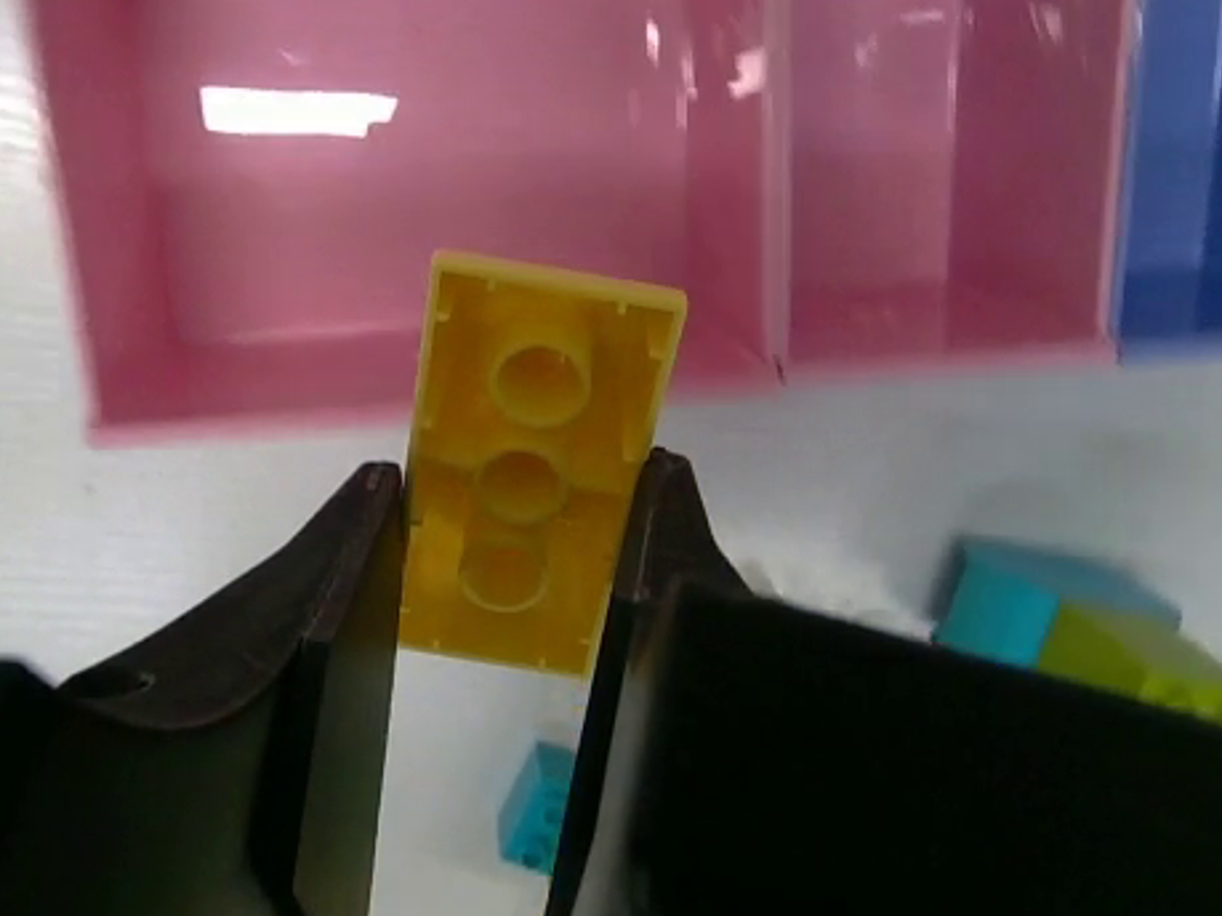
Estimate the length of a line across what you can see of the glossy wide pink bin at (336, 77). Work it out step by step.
Actual size ≈ 14.9 cm
Edge pixels: (45, 81), (774, 73)
Size in the image = √((774 - 45)² + (81 - 73)²) = 729 px
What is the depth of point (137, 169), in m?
0.27
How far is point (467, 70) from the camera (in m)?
0.28
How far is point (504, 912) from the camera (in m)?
0.34
